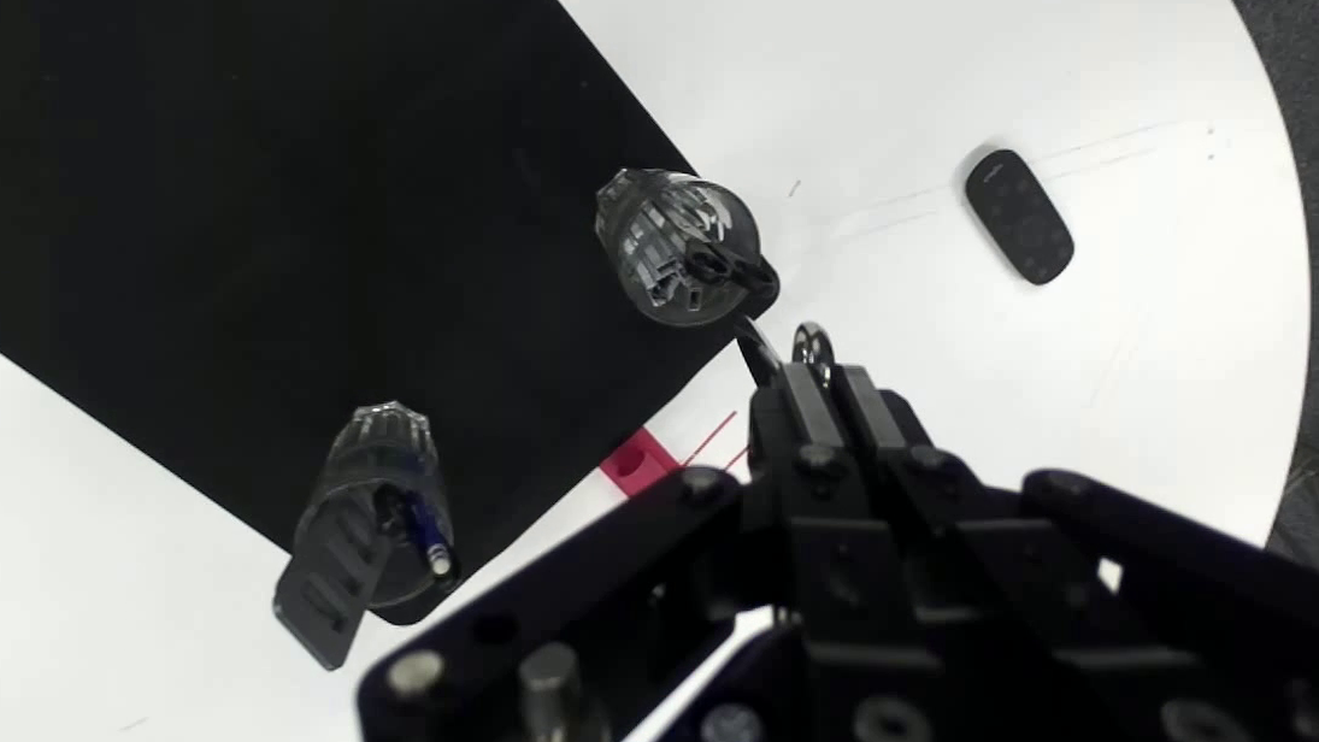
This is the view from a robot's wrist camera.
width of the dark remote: 5 centimeters
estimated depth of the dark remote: 64 centimeters
